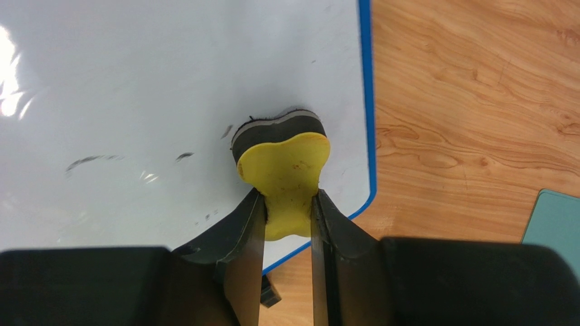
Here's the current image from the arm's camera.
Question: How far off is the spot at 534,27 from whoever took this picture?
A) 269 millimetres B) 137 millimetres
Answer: A) 269 millimetres

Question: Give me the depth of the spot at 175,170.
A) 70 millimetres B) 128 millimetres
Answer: B) 128 millimetres

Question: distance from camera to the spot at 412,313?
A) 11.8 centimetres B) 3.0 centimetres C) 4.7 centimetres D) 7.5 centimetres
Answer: B) 3.0 centimetres

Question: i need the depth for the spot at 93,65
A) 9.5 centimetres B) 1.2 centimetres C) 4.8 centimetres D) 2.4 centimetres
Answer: A) 9.5 centimetres

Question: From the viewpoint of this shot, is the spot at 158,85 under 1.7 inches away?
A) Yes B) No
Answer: B) No

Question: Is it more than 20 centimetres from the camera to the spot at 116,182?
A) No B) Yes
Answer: A) No

